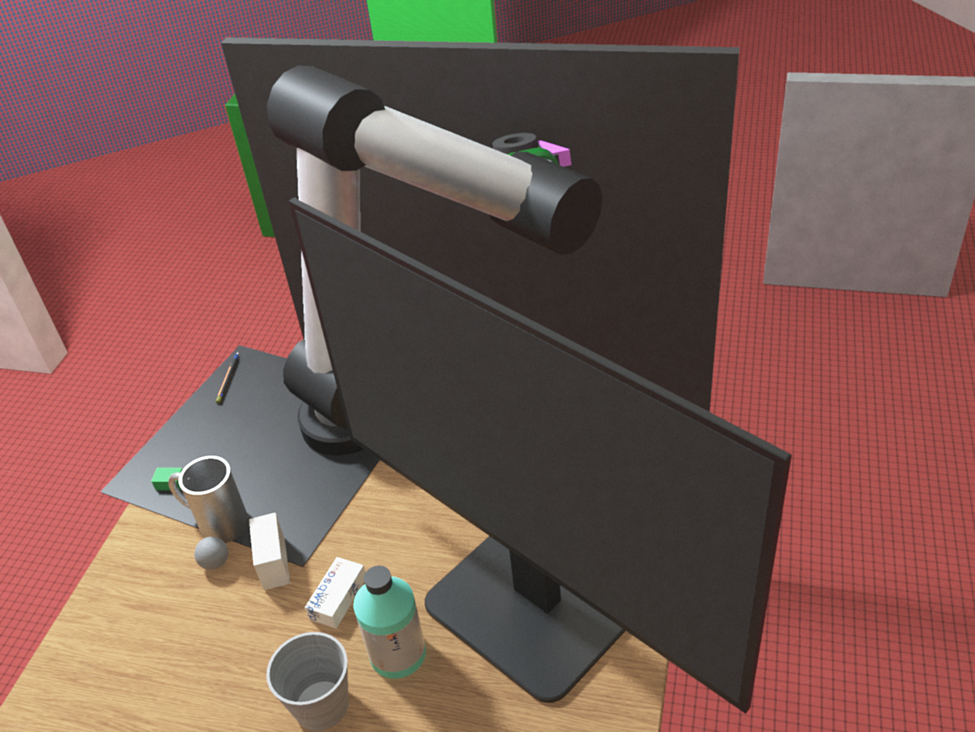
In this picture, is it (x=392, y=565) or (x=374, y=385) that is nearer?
(x=374, y=385)

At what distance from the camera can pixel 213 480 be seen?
4.471 feet

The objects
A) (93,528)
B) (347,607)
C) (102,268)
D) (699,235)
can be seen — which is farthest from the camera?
(102,268)

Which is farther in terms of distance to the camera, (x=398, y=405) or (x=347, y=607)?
(x=347, y=607)

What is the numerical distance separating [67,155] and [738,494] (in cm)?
356.5

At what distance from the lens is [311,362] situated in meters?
1.394

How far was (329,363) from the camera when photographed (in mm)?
1382

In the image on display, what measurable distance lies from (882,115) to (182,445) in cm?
187.7

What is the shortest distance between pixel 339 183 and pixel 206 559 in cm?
50.7

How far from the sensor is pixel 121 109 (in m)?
3.748

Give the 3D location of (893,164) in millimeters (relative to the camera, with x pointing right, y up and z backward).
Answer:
(1028, 509, -2564)

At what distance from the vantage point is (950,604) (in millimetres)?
2083

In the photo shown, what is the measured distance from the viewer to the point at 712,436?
2.612 ft

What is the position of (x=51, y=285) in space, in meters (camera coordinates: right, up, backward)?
(-1.386, 0.254, -3.218)

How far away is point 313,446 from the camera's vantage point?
1461 mm

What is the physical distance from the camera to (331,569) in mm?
1277

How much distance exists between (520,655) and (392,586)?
182mm
